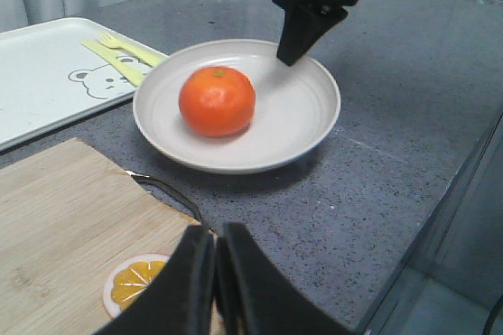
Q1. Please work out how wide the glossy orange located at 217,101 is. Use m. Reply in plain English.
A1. The glossy orange located at 217,101 is roughly 0.070 metres across.

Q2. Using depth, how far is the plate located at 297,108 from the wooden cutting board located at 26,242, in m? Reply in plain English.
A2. The distance separating the plate located at 297,108 and the wooden cutting board located at 26,242 is roughly 0.278 metres.

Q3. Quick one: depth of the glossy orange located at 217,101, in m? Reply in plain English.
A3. The distance between the lens and the glossy orange located at 217,101 is 0.389 metres.

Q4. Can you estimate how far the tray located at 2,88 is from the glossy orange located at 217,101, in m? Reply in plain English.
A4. The direct distance between the glossy orange located at 217,101 and the tray located at 2,88 works out to 0.292 metres.

